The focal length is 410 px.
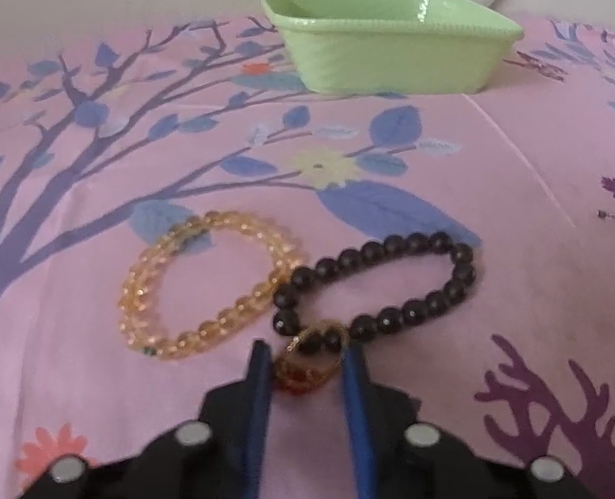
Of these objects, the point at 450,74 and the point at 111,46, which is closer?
the point at 450,74

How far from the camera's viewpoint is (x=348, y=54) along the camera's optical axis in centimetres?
22.3

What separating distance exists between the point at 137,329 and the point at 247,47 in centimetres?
28.1

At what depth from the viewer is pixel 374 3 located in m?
0.333

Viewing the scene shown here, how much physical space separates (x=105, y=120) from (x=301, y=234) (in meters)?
0.169

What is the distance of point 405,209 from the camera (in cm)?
17.6

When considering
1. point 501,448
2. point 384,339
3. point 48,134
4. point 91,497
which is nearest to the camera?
point 91,497

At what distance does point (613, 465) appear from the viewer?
96 millimetres

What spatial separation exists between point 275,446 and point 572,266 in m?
0.140

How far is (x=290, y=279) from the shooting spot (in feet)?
0.480

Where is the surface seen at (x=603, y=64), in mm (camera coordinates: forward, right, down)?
(365, 353, -224)

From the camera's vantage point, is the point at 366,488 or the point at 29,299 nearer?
the point at 366,488

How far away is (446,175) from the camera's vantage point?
0.632 feet

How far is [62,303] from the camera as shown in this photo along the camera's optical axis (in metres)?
0.141

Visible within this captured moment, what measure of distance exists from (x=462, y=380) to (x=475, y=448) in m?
0.024

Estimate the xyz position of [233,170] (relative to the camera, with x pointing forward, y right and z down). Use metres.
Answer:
(0.196, -0.036, -0.038)

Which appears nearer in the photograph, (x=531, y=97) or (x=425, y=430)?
(x=425, y=430)

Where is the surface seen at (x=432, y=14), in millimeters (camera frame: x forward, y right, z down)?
(326, 115, -218)

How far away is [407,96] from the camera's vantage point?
0.252 metres

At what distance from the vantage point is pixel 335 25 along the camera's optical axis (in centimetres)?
20.3

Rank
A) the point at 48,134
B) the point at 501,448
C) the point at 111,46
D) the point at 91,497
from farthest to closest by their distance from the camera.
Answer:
the point at 111,46, the point at 48,134, the point at 501,448, the point at 91,497

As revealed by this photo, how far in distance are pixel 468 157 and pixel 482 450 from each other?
0.492 ft

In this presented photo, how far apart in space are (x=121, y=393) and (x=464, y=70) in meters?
0.262
